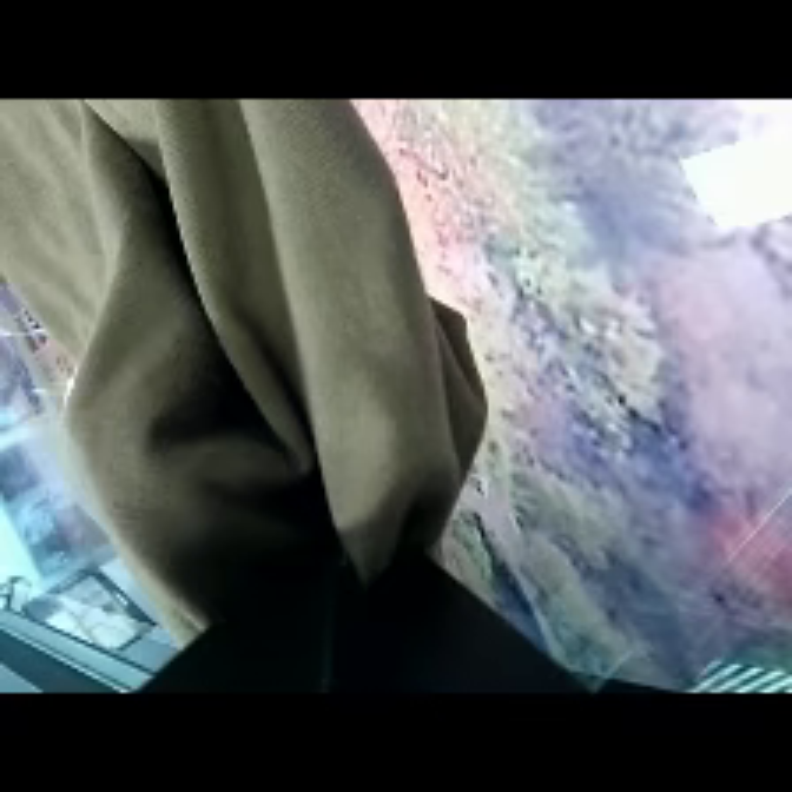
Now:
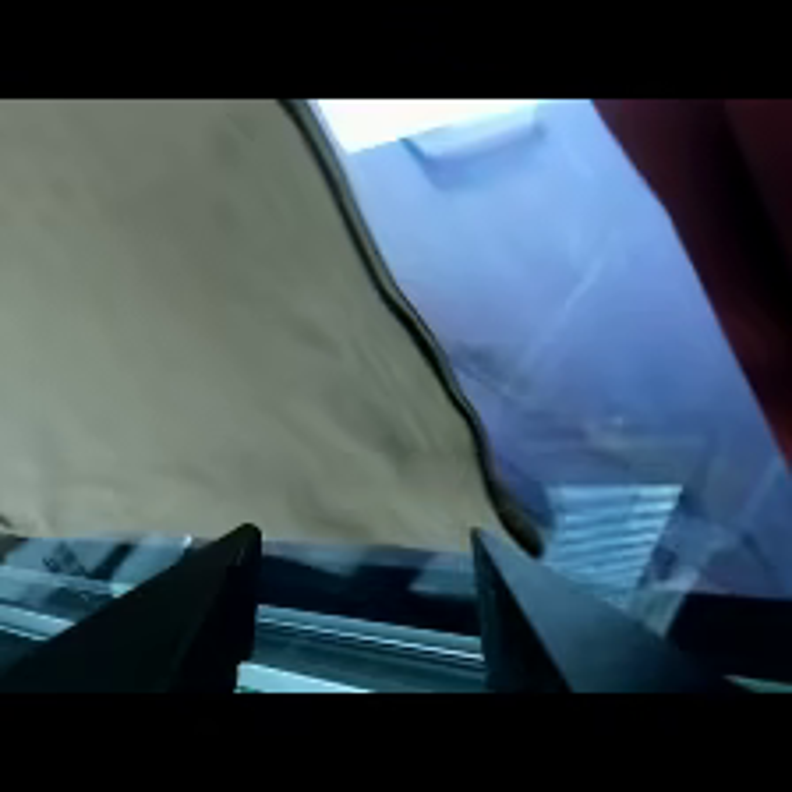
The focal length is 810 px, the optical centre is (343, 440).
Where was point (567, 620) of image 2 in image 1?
on the gripper
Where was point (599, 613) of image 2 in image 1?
on the gripper
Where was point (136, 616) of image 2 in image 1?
on the gripper
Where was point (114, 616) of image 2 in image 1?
on the gripper
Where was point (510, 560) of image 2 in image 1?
on the gripper
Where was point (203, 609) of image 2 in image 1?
on the gripper
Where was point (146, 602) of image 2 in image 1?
on the gripper
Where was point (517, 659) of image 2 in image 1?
on the gripper
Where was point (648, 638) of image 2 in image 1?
on the gripper
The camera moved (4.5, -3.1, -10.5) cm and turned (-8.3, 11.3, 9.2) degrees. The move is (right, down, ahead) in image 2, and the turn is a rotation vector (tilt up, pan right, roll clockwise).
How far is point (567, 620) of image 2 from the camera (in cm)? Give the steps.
In image 1: it moves with the camera, so can't triangulate
Estimated depth ≈ 12.1 cm
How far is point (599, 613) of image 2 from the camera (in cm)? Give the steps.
In image 1: it moves with the camera, so can't triangulate
Estimated depth ≈ 12.3 cm
